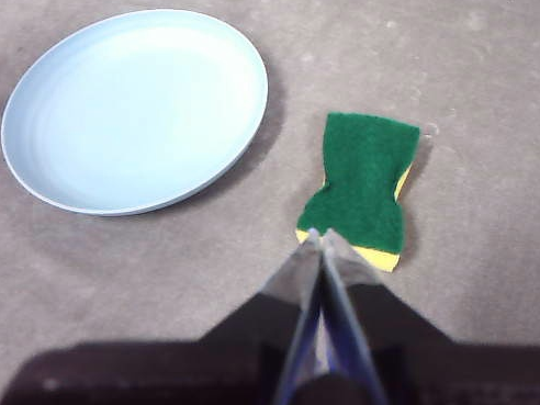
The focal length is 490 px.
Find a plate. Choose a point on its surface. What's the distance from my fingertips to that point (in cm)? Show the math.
Where the fingertips would meet: pixel (322, 246), depth ~ 13.4 cm
Plate: pixel (135, 111), depth ~ 39.8 cm
Forward = object depth - fingertip depth = 39.8 - 13.4 = 26.4 cm
Right of the fingertips ~ -15.0 cm
Down from the fingertips ~ -5.8 cm
Straight-line distance = sqrt(forward**2 + right**2 + down**2) = sqrt(26.4**2 + (-15.0)**2 + (-5.8)**2) = 30.9 cm
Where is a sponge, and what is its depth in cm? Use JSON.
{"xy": [362, 183], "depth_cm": 32.4}
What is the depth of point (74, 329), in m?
0.312
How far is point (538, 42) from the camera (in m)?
0.436
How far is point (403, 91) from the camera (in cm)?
41.2
